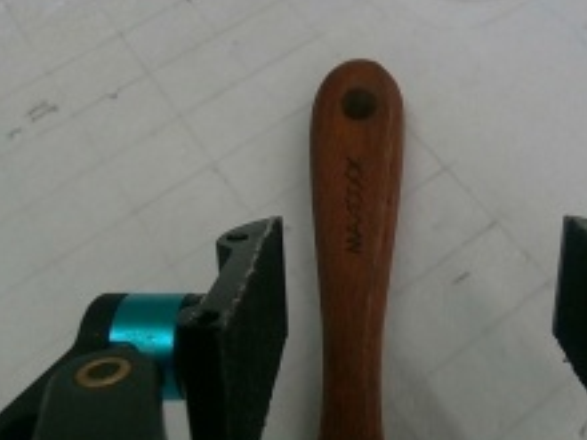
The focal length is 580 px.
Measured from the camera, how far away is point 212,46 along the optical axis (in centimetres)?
17.6

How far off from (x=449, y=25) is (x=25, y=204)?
0.414 feet

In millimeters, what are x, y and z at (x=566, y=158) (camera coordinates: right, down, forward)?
(69, -16, 140)

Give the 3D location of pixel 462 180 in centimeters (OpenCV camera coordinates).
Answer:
(4.3, -1.0, 14.2)

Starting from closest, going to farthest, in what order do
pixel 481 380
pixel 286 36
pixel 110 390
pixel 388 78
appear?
pixel 110 390 → pixel 481 380 → pixel 388 78 → pixel 286 36

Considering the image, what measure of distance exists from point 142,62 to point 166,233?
0.190ft

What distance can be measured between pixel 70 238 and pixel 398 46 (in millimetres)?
102

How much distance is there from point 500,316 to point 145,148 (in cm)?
10.2

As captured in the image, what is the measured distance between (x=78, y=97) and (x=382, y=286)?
0.106 meters

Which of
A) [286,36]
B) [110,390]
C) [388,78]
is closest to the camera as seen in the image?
[110,390]

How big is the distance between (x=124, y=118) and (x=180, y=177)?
0.027 m

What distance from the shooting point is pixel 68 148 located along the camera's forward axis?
6.55 inches

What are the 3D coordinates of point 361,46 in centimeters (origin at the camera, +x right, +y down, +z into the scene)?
(2.0, -5.0, 16.7)

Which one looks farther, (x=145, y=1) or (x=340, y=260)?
(x=145, y=1)

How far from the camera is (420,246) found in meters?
0.136

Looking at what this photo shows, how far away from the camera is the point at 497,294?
127 mm

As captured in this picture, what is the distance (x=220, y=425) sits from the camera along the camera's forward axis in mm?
69

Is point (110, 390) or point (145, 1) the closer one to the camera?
point (110, 390)

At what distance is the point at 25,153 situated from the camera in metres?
0.168

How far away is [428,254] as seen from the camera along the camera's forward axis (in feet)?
0.442

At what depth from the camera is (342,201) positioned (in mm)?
133

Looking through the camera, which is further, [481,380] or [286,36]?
[286,36]

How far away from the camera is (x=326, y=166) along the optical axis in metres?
0.138
